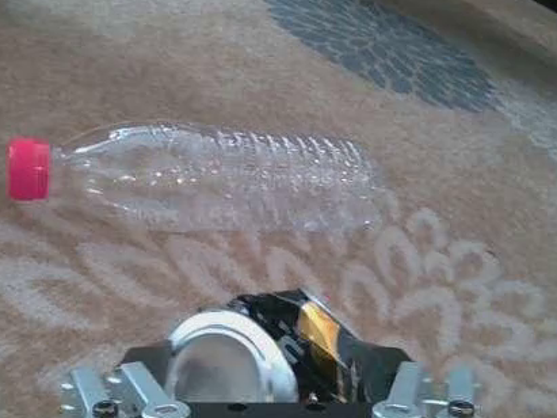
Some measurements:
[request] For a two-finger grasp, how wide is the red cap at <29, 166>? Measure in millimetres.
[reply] Roughly 20 millimetres
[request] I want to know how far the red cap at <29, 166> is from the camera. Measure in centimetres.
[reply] Roughly 26.7 centimetres
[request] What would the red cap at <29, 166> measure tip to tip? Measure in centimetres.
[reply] Roughly 3.2 centimetres
